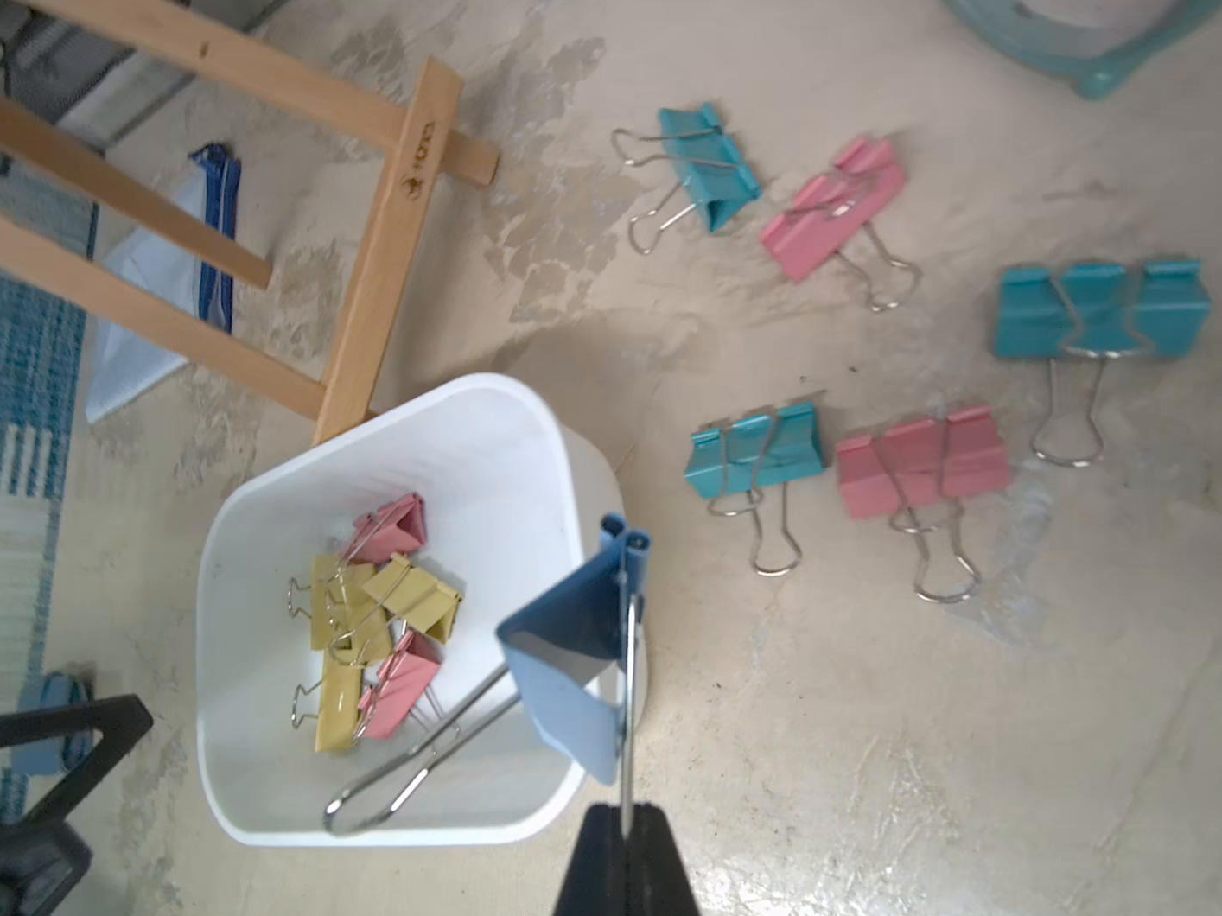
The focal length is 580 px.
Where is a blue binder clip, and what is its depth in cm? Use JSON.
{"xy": [717, 180], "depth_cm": 25.1}
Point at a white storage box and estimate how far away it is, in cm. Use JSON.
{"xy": [516, 486], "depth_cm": 30.3}
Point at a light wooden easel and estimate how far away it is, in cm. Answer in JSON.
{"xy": [401, 130], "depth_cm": 28.6}
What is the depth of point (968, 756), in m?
0.196
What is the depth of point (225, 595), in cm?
32.4
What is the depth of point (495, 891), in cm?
28.3
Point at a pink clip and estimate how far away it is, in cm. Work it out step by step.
Location: (838, 201)
Edge pixels: (811, 180), (857, 229)
Size in pixels = sqrt((857 - 811)**2 + (229 - 180)**2) = 67 px
Actual size ~ 2.8 cm
Depth = focal length * actual size / size in pixels = 580 * 2.8 / 67 = 24.2 cm
